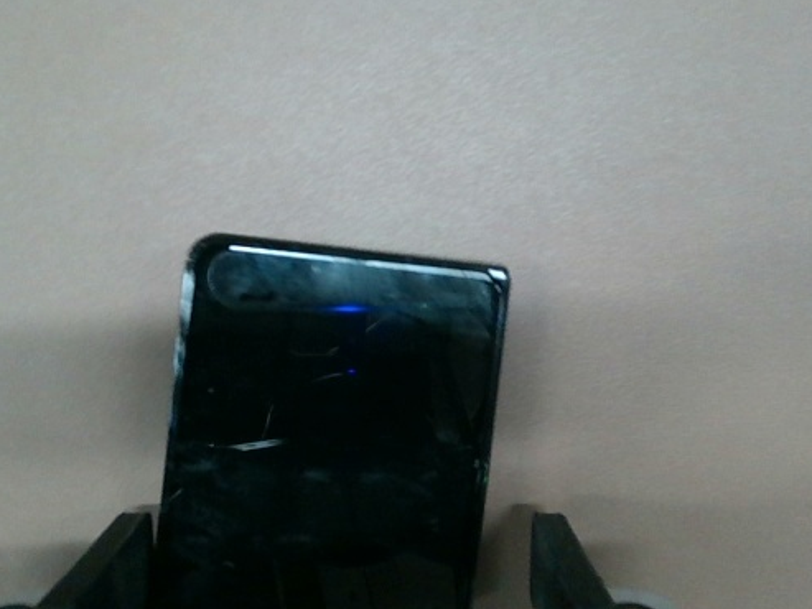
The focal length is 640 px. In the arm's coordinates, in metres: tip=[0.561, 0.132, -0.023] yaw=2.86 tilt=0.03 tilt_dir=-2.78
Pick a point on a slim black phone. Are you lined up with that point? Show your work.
Slim black phone: at (330, 460)
Spot straight below the gripper: (343, 528)
Offset right in the picture ≈ -0.001 m
Offset up in the picture ≈ 0.027 m
Picture right, in the arm's axes = (cos(yaw), sin(yaw)) = (cos(2.86), sin(2.86)) = (-0.961, 0.278)
Picture up, in the arm's axes = (-sin(yaw), cos(yaw)) = (-0.278, -0.961)
Move = offset right × picture right + offset up × picture up = -0.001 × (-0.961, 0.278) + 0.027 × (-0.278, -0.961) = (-0.007, -0.026) m
Target = tip + move = (0.561, 0.132) + (-0.007, -0.026) = (0.554, 0.106) m
Distance to move = √((-0.007)² + (-0.026)²) = 0.027 m
Lined up (within 0.02 m)? 0.027 ≥ 0.02, so no
